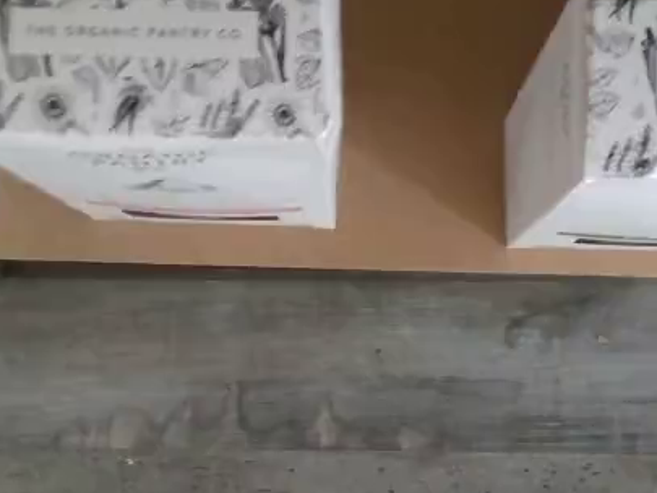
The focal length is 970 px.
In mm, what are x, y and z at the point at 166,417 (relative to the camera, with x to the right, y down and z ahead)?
(-89, 94, 539)

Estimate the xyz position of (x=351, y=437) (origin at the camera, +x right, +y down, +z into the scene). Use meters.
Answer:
(0.012, 0.105, 0.535)

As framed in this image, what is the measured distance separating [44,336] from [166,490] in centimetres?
10.9

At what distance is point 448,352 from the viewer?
0.54 meters

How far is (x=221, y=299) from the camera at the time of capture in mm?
549

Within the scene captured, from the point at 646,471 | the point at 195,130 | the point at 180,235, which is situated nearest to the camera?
the point at 195,130

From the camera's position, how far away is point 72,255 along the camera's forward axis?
0.49 m

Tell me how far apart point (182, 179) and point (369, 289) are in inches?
8.37

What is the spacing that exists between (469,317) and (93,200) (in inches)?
9.01

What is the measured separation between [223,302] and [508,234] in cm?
17.1

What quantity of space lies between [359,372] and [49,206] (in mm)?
186

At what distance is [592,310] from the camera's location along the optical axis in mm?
544

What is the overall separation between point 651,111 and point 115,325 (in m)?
0.34

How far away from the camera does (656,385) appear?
0.54 metres

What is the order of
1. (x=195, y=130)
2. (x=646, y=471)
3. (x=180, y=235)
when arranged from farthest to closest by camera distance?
(x=646, y=471) → (x=180, y=235) → (x=195, y=130)

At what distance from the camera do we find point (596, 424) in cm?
53.3

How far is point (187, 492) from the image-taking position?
0.53 m

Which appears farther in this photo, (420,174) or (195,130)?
(420,174)

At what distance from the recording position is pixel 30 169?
35.2 centimetres

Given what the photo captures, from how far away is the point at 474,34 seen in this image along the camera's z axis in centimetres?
49.0

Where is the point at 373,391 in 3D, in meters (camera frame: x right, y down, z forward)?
(0.025, 0.080, 0.539)

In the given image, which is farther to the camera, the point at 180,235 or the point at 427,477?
the point at 427,477
